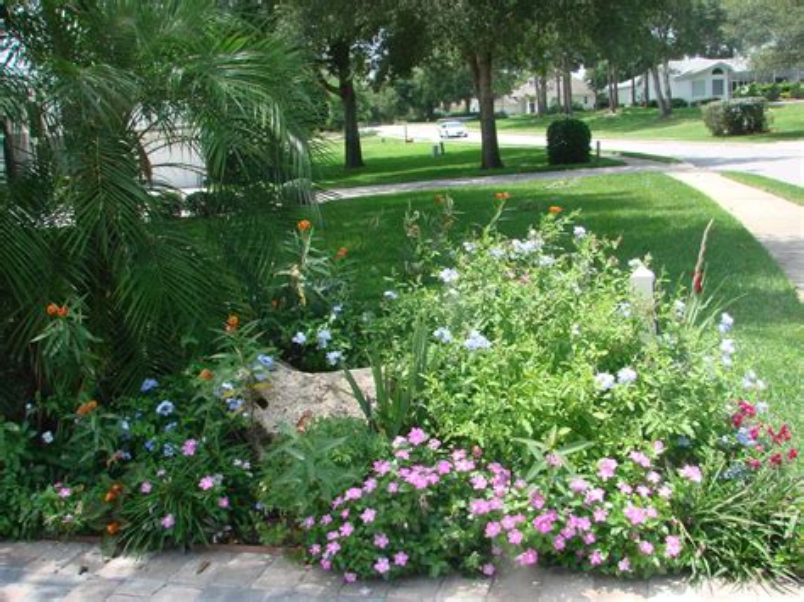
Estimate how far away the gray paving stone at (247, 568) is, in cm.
355.1
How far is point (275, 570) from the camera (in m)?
3.486
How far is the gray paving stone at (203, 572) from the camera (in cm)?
357.4
